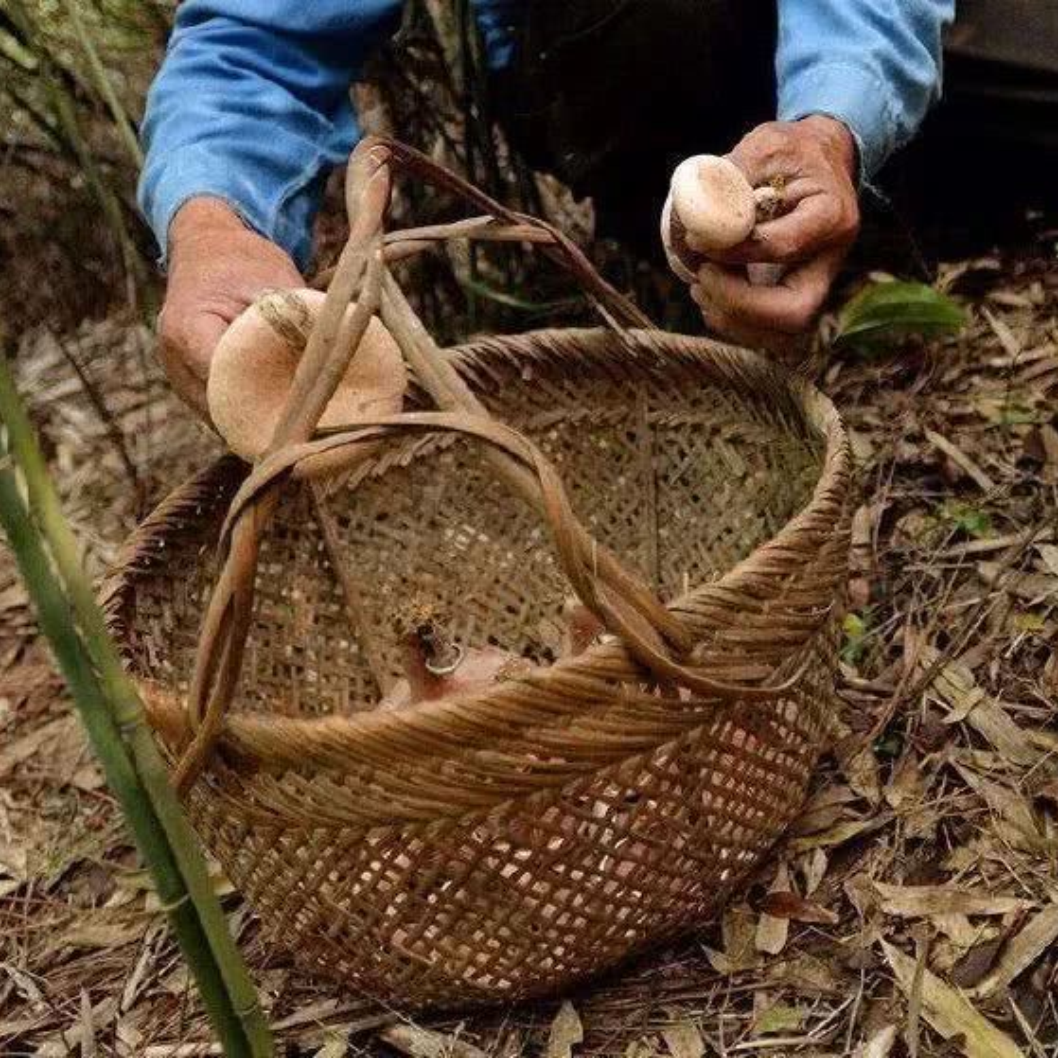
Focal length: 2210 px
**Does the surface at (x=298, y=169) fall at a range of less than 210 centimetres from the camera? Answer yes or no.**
Yes

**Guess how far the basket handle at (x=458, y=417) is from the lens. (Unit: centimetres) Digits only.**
96.3

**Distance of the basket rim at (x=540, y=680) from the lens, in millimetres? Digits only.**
992

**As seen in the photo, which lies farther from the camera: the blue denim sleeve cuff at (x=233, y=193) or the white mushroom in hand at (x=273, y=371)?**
blue denim sleeve cuff

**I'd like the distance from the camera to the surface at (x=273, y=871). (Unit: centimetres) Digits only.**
107.2

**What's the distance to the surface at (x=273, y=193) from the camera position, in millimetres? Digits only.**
1396

